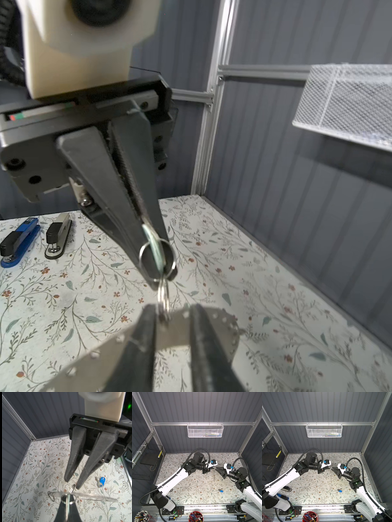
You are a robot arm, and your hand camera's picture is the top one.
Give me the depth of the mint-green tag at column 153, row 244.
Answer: I'd estimate 4.0 inches.
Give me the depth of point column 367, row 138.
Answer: I'd estimate 15.4 inches.
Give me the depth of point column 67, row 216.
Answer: I'd estimate 24.1 inches.
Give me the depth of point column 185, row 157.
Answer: I'd estimate 35.6 inches.
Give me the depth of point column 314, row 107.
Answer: I'd estimate 18.2 inches.
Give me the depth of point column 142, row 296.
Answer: I'd estimate 18.4 inches.
